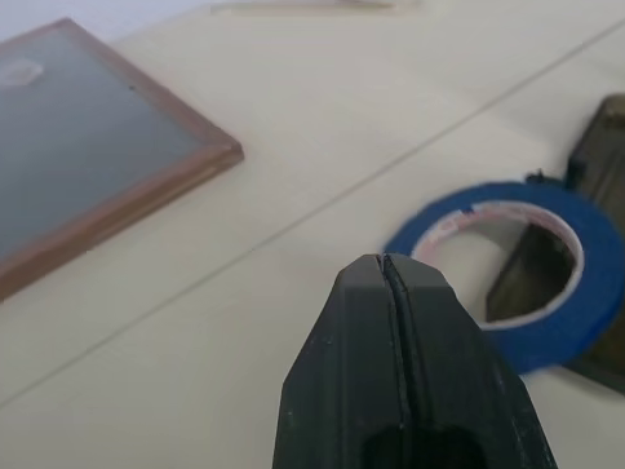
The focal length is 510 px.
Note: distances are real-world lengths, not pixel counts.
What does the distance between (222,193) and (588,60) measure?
30.2 cm

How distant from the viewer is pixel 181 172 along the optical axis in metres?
0.371

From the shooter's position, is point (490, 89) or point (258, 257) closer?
point (258, 257)

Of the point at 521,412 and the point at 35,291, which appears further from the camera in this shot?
the point at 35,291

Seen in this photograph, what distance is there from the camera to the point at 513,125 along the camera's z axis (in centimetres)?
34.8

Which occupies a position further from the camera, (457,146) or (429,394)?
(457,146)

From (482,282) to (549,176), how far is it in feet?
0.315

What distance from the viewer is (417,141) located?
358 mm

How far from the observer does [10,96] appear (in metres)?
0.515

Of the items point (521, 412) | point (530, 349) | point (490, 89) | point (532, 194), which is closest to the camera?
point (521, 412)

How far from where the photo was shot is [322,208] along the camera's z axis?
329 mm

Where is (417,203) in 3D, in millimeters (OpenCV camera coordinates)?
(65, -19, 314)

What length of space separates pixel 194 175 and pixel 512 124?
227mm

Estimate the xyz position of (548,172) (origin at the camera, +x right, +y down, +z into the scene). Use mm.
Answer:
(147, -39, 310)

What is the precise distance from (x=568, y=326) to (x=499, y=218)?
0.096 m

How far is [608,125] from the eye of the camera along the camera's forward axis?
1.049 feet

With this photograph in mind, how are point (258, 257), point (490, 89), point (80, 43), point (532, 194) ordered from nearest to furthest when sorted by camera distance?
point (532, 194) < point (258, 257) < point (490, 89) < point (80, 43)

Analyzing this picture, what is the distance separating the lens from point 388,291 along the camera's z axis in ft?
0.249

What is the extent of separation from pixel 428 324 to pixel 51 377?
0.269 m

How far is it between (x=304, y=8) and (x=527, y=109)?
0.298 m

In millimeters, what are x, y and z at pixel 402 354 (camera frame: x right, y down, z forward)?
(12, 16, 66)

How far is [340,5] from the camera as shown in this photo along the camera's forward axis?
0.538m

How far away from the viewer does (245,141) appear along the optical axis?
15.79 inches
